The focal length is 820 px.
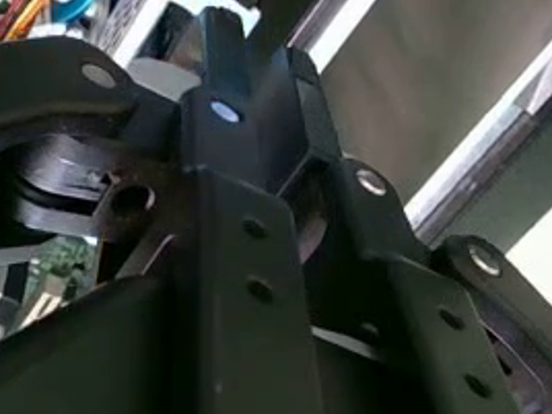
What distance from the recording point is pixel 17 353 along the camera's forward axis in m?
0.073

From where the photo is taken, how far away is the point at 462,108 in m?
0.239

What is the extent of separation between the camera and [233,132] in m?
0.117

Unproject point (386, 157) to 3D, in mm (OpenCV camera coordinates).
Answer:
(35, -17, 272)

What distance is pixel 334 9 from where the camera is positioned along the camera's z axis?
0.188 m

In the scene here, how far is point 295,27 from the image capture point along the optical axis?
190 mm

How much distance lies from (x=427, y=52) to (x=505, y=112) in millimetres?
85

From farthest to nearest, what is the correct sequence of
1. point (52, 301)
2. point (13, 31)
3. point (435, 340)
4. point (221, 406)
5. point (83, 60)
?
1. point (52, 301)
2. point (13, 31)
3. point (83, 60)
4. point (435, 340)
5. point (221, 406)

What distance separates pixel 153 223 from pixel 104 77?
0.92 inches

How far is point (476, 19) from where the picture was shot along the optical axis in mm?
249

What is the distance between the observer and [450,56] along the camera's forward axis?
0.846 feet

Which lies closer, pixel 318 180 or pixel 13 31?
pixel 318 180

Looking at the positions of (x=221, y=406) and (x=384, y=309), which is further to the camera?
(x=384, y=309)

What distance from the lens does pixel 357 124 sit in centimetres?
29.9

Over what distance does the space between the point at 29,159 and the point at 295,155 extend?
1.70 inches

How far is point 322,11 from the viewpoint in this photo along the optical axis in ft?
0.621

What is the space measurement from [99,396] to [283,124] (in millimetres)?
74

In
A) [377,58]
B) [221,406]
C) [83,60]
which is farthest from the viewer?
[377,58]

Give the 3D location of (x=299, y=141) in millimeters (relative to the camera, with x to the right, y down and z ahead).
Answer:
(4, -11, 131)

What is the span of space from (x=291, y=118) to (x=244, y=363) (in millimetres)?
69

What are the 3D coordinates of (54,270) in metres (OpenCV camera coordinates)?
(-0.109, 0.031, 0.397)

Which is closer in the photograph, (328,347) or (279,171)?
(328,347)

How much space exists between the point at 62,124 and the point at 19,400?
0.145 feet
